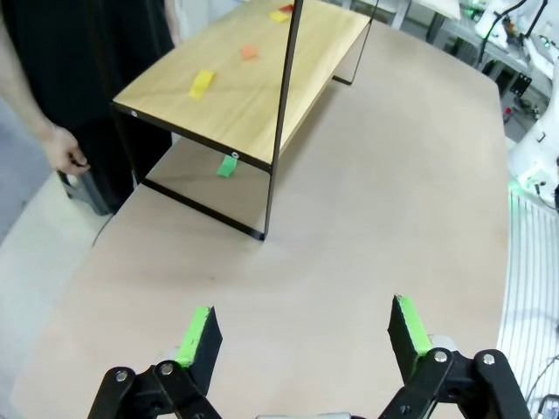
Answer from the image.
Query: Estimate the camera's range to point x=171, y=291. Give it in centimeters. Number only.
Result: 37
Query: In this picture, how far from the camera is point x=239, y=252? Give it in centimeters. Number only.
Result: 40
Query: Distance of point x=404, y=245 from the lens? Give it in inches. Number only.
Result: 17
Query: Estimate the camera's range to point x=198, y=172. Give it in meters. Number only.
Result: 0.46
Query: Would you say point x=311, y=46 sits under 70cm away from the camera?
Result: Yes
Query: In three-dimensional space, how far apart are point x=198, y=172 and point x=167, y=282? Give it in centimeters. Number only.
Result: 17
